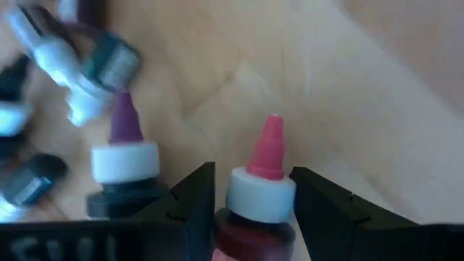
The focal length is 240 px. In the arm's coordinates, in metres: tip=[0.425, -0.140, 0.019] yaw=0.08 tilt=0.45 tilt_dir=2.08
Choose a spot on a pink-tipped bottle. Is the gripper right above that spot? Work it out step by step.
Pink-tipped bottle: pixel (262, 177)
Spot straight below the gripper: (255, 173)
Gap right in the image ≈ 0.005 m
Gap up in the image ≈ 0.001 m
Image right, in the arm's axes = (cos(yaw), sin(yaw)) = (cos(0.08), sin(0.08)) = (0.997, 0.080)
Image up, in the arm's axes = (-sin(yaw), cos(yaw)) = (-0.080, 0.997)
Move = gap right × image right + gap up × image up = 0.005 × (0.997, 0.080) + 0.001 × (-0.080, 0.997) = (0.005, 0.001) m
Goal = tip + move = (0.425, -0.140) + (0.005, 0.001) = (0.430, -0.139) m
Length of the move = √(0.005² + 0.001²) = 0.005 m
Lined up (within 0.02 m)? 0.005 < 0.02, so yes
